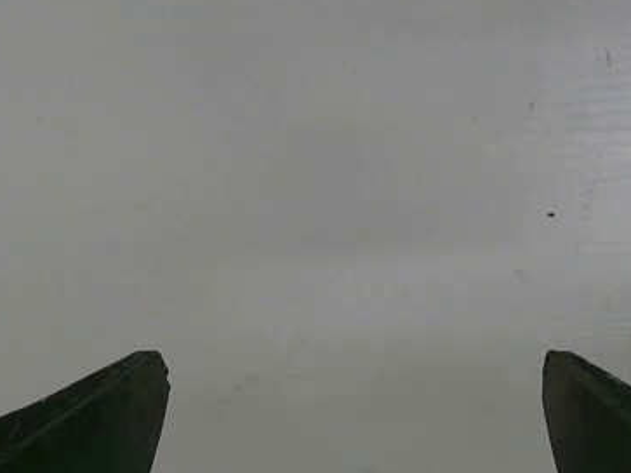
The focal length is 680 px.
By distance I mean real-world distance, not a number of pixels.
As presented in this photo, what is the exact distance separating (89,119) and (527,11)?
20.8 centimetres

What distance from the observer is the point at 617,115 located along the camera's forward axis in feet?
0.867

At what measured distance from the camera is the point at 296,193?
1.011ft

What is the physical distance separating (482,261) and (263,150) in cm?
11.0

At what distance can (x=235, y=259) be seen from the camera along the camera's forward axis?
0.318 metres

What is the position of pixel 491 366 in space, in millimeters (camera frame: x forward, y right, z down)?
(279, 74, 55)

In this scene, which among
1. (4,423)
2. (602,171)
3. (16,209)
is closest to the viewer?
(4,423)

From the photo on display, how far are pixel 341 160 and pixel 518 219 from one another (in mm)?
81

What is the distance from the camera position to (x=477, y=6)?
0.283m

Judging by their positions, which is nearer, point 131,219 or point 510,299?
point 510,299

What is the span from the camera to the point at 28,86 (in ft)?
1.162

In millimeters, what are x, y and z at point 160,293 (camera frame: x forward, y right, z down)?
(330, -73, 27)

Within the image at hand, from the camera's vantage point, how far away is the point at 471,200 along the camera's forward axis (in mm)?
283

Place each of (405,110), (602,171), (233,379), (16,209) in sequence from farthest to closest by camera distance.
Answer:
(16,209)
(233,379)
(405,110)
(602,171)

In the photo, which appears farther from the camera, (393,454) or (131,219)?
(131,219)

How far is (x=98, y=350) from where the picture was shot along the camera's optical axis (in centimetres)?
34.2

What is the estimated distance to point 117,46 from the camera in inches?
13.30

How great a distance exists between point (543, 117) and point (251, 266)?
0.143m

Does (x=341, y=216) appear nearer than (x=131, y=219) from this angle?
Yes

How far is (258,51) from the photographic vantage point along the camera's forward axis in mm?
315

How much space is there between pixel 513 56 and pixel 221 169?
13.7cm

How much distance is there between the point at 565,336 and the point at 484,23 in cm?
13.3

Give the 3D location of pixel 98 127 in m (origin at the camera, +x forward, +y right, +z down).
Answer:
(0.341, -0.104, -0.051)
